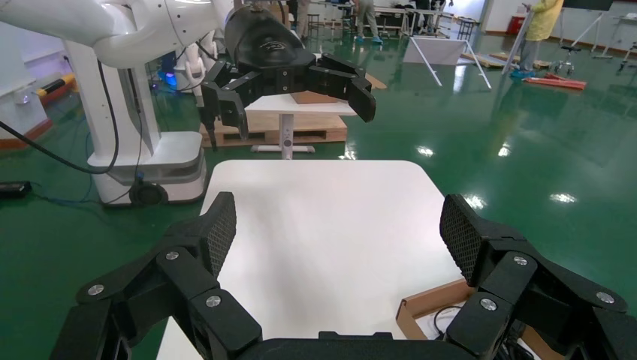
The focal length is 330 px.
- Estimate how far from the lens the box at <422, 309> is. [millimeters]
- The box at <422, 309> sits about 503 mm away.
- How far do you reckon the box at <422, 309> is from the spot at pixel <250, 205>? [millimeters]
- About 432 mm.
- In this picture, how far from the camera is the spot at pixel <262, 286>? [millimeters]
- Close to 562 mm.
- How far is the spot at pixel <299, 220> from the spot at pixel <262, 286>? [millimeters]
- Around 181 mm, point to point.
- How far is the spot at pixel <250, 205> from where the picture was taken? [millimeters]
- About 756 mm.
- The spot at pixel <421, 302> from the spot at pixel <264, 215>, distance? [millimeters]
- I'd say 374 mm.
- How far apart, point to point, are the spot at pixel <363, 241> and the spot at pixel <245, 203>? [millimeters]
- That's roughly 291 mm.
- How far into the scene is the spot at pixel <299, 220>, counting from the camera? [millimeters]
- 706 mm.
